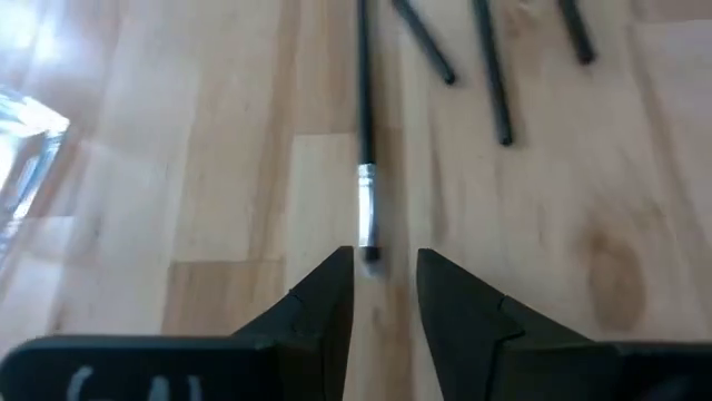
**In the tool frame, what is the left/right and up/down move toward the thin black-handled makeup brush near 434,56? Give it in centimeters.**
right by 2 cm, up by 6 cm

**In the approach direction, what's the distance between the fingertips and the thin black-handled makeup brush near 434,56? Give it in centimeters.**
about 6 cm

